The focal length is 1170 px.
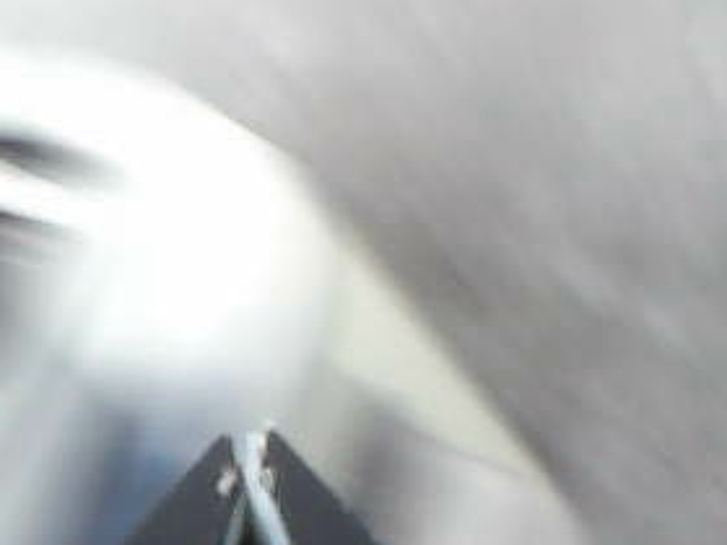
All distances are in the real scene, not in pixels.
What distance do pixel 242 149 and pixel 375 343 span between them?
1.65 inches

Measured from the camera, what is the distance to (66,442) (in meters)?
0.190

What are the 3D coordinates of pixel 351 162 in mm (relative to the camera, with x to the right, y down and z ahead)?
(-5, -44, 463)

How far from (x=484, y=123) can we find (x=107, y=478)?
0.936 ft

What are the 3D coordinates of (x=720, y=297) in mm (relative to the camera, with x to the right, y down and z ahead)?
(105, 7, 362)

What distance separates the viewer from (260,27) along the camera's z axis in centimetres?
53.4

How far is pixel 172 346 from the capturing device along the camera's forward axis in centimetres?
19.0

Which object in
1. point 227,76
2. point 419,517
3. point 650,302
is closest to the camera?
point 419,517

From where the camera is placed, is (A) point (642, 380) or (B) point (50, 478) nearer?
(B) point (50, 478)

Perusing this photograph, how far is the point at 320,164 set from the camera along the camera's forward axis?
0.470m

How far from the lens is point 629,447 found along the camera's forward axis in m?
0.350

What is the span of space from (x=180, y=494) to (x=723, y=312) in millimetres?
277

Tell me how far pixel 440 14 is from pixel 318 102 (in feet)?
0.202

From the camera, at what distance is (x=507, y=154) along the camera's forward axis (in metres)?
0.428

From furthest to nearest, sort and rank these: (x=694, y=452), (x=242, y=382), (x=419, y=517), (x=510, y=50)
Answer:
(x=510, y=50)
(x=694, y=452)
(x=419, y=517)
(x=242, y=382)

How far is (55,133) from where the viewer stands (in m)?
0.229

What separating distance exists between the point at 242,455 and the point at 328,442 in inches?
2.87

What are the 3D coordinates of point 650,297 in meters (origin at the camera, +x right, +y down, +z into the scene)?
(0.088, 0.007, 0.372)

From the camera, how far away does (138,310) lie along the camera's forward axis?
0.197 m

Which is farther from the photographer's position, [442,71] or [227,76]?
[227,76]

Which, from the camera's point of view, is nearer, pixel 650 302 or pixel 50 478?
pixel 50 478

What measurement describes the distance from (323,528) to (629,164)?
31.6 cm

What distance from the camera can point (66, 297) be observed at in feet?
0.674
